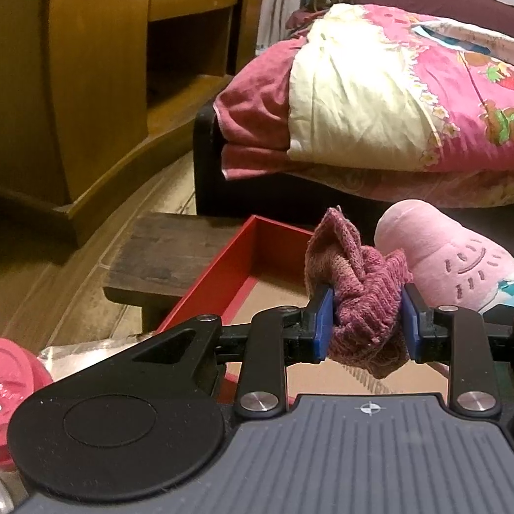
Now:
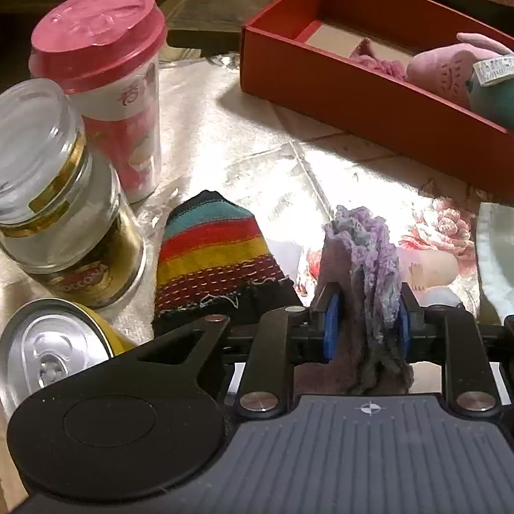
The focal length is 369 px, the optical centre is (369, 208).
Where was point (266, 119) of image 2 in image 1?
hidden
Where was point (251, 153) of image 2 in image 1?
hidden
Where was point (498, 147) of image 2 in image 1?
hidden
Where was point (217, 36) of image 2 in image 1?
[153, 296]
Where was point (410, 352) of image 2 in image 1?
on the gripper
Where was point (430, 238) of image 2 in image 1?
out of view
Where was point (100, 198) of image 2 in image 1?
out of view
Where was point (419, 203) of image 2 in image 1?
hidden
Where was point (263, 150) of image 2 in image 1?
hidden
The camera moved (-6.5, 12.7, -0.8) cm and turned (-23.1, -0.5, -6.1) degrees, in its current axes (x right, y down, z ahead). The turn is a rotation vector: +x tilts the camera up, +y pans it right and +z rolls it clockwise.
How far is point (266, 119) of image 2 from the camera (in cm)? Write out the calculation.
Same point in image 1: hidden, so can't triangulate
Depth ≈ 30.0 cm
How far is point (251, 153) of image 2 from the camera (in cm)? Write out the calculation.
Same point in image 1: hidden, so can't triangulate
Depth ≈ 27.7 cm
